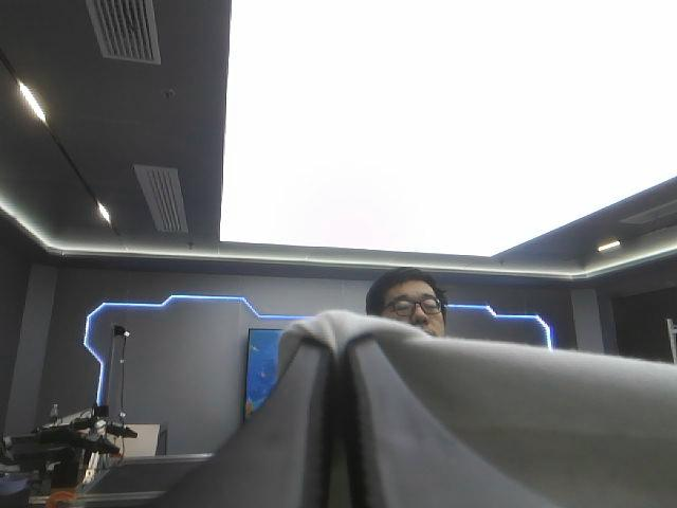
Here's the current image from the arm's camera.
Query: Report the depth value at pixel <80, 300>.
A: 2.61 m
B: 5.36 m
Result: B
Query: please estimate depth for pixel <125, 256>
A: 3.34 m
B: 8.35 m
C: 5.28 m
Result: C
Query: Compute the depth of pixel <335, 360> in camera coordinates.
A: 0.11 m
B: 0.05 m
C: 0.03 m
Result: A
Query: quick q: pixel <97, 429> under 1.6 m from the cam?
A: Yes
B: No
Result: B
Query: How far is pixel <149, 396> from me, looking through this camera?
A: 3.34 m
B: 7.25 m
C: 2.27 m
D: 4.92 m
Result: D
